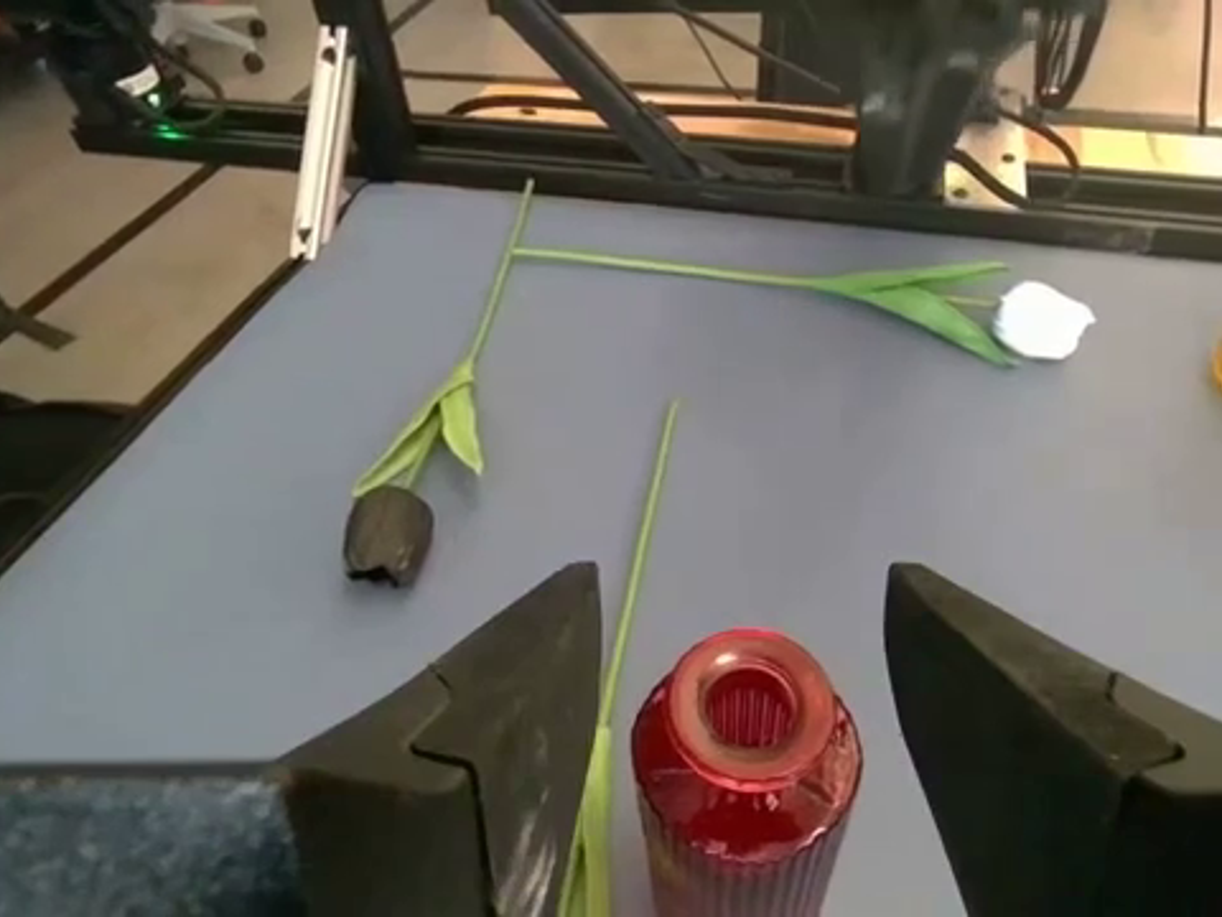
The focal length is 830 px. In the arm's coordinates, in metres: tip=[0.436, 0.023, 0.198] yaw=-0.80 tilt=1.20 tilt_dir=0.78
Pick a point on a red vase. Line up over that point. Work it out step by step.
Red vase: pixel (744, 727)
Where the gripper would land: (732, 848)
Error right in the image ≈ 0.003 m
Error up in the image ≈ 0.023 m
Image right, in the arm's axes = (cos(yaw), sin(yaw)) = (cos(-0.80), sin(-0.80)) = (0.697, -0.717)
Image up, in the arm's axes = (-sin(yaw), cos(yaw)) = (0.717, 0.697)
Move = error right × image right + error up × image up = 0.003 × (0.697, -0.717) + 0.023 × (0.717, 0.697) = (0.019, 0.014) m
Goal = tip + move = (0.436, 0.023) + (0.019, 0.014) = (0.455, 0.037) m
Distance to move = √(0.019² + 0.014²) = 0.024 m
Already lined up (within 0.02 m)? 0.024 ≥ 0.02, so no
